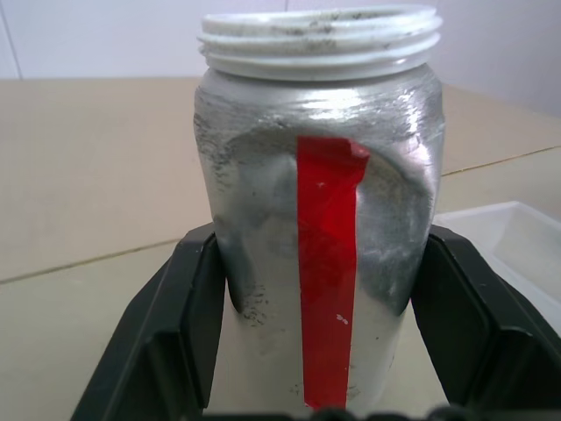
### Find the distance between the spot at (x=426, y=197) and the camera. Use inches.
2.7 inches

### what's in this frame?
A scuffed silver container with a threaded neck sits between two black gripper fingers, with a beige surface behind it.

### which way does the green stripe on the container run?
The stripe is red, running vertically.

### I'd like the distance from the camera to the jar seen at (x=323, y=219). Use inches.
2.5 inches

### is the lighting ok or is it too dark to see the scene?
It's well lit, with soft, fairly even light.

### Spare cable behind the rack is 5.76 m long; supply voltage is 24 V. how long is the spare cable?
The spare cable is 5.76 m long.

